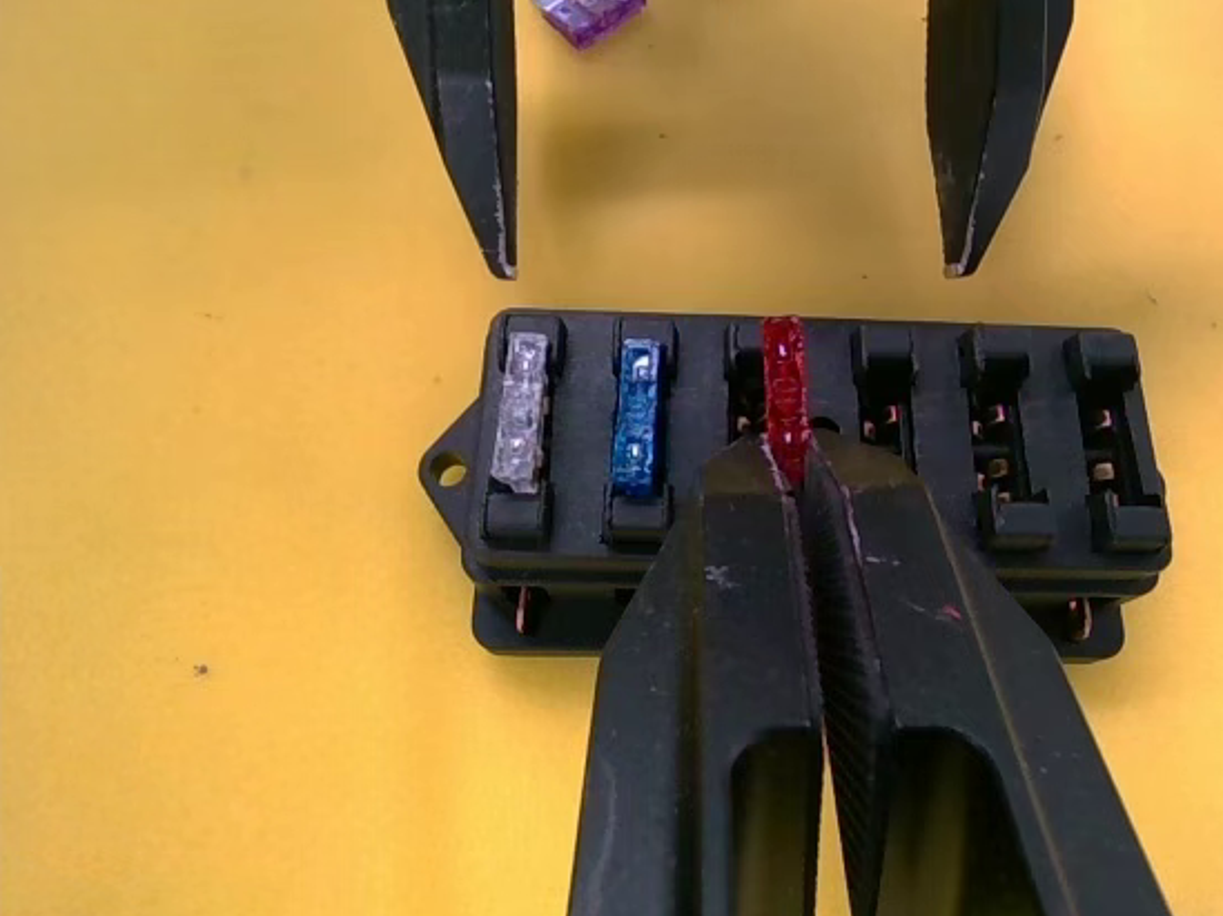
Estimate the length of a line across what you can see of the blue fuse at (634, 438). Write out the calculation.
Real size ≈ 2.2 cm
Opposite edges: (633, 498), (638, 339)
Size in pixels = √((638 − 633)² + (498 − 339)²) = 159 px
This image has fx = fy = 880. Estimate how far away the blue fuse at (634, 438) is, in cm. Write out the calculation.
Distance from the camera = focal length × real size ÷ size in pixels = 880 × 2.2 ÷ 159 = 12.2 cm
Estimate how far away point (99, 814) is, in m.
0.12
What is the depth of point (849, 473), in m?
0.08
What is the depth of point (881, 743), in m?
0.06
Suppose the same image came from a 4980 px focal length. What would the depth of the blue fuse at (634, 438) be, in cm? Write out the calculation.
Distance from the camera = focal length × real size ÷ size in pixels = 4980 × 2.2 ÷ 159 = 68.9 cm
